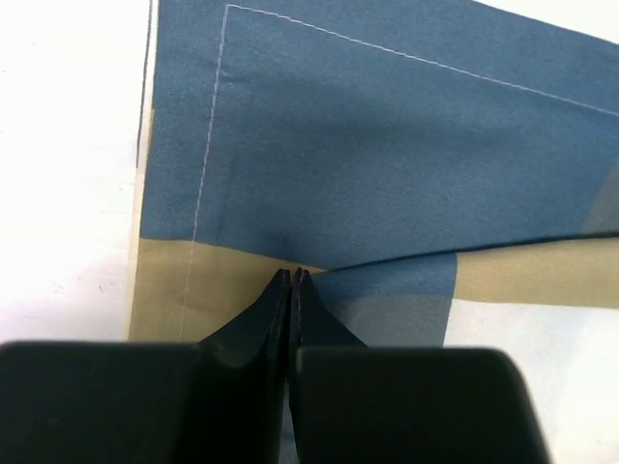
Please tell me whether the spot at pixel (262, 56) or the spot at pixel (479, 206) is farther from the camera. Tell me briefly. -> The spot at pixel (479, 206) lies farther out.
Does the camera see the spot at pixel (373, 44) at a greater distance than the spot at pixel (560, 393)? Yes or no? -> no
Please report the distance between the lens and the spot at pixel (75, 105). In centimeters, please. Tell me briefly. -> Approximately 13 centimetres.
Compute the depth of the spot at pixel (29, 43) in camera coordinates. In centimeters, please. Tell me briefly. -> It's 12 centimetres away.
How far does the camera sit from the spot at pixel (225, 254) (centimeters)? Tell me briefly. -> It's roughly 15 centimetres from the lens.
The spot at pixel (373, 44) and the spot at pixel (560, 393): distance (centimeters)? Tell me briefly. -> About 18 centimetres, straight-line.
